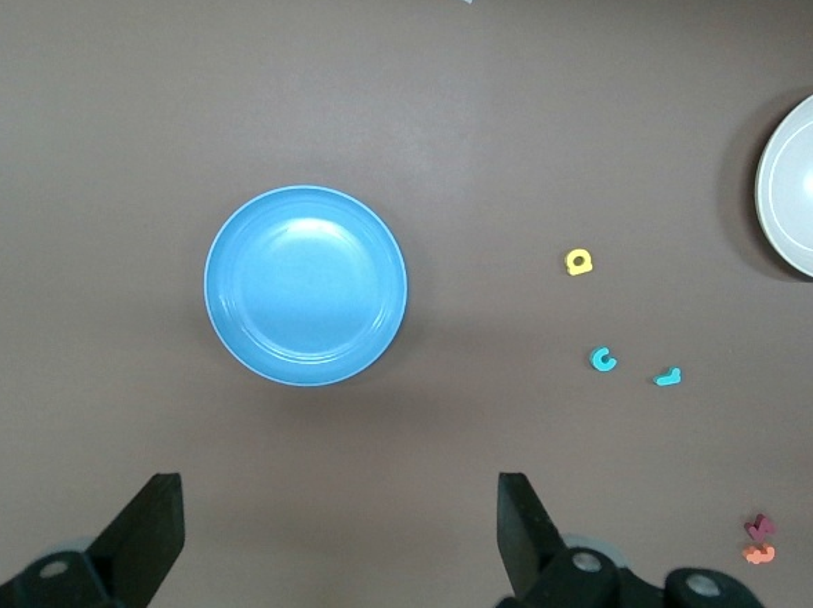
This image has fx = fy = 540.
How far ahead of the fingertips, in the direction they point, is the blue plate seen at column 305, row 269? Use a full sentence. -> The remaining forward travel before the fingers are even with the blue plate seen at column 305, row 269 is 378 millimeters.
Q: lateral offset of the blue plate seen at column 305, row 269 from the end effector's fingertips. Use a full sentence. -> To be in line with the blue plate seen at column 305, row 269, the fingertips should slide 60 millimeters left.
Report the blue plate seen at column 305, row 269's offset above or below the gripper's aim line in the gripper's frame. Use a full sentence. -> In the tool frame, the up-or-down offset from the tool line to the blue plate seen at column 305, row 269 is 43 millimeters up.
